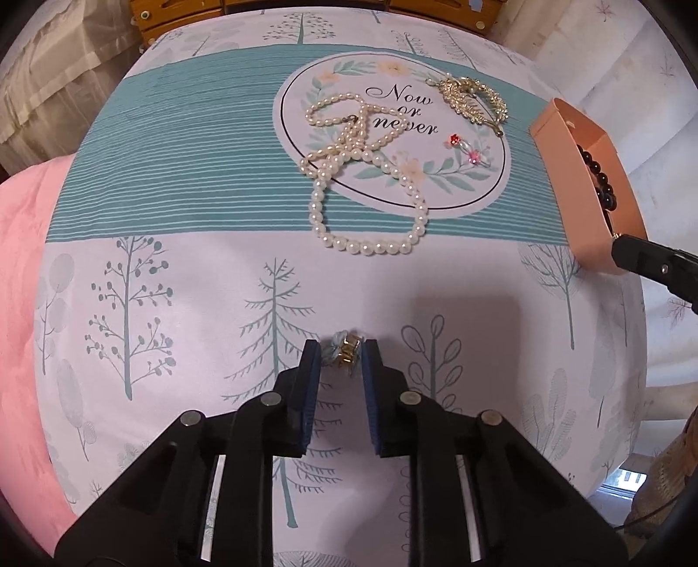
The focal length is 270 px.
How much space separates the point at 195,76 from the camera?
185mm

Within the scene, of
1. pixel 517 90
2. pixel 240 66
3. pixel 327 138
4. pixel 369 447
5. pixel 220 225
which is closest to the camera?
pixel 369 447

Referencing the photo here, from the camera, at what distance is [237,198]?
6.03 inches

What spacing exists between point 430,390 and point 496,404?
0.166 feet

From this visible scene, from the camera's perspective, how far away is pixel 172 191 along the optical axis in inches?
5.93

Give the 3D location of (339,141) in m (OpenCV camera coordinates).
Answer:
(-0.002, -0.092, 0.168)

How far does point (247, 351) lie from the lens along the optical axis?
0.131 m

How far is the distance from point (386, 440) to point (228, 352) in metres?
0.098

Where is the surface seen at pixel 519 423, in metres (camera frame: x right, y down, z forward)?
(0.119, 0.100, 0.131)

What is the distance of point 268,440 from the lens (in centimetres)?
6.6

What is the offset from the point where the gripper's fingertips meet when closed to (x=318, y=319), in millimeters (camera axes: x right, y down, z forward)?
(-12, -12, 9)

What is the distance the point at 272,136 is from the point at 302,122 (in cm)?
2.6

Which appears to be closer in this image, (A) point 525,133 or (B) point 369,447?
(B) point 369,447

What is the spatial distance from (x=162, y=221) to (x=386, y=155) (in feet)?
0.520

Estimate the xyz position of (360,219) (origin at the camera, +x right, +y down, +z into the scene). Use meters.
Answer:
(0.010, -0.032, 0.156)

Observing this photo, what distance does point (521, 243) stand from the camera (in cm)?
16.4

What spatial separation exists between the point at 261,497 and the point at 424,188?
17.9 cm

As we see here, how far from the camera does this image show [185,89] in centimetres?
17.9

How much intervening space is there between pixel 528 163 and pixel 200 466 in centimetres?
29.6

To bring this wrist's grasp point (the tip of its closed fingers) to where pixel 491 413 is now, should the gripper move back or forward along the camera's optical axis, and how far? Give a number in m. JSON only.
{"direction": "back", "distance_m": 0.063}

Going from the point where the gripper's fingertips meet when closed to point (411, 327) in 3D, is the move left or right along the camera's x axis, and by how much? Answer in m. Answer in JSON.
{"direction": "right", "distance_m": 0.038}

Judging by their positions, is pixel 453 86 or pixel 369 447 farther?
pixel 453 86

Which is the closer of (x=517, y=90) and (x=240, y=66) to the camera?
(x=240, y=66)

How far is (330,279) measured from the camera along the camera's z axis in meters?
0.145

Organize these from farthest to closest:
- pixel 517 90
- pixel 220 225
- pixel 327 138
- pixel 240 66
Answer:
pixel 517 90 > pixel 240 66 > pixel 327 138 > pixel 220 225

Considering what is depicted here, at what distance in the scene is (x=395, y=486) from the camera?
0.117 m

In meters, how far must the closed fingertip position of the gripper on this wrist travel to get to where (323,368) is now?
0.017
